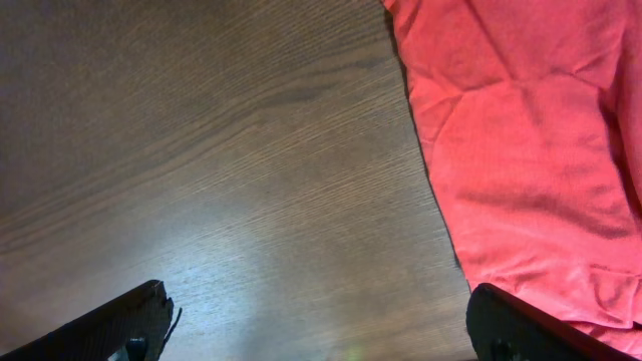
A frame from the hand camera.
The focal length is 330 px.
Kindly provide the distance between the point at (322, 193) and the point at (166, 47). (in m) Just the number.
0.17

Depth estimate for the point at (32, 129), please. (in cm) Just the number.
30

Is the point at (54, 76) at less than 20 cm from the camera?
no

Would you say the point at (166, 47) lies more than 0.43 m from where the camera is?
no

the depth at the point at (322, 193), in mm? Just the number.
276

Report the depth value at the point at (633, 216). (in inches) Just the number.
9

